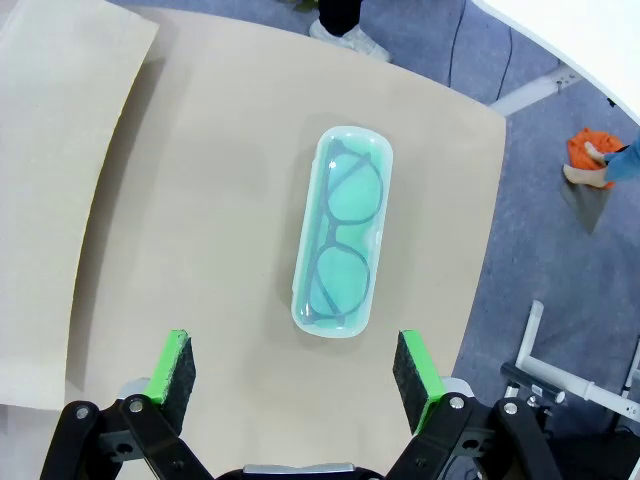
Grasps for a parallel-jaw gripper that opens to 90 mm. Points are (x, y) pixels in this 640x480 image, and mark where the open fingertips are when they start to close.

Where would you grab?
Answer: [[287, 222], [387, 239]]

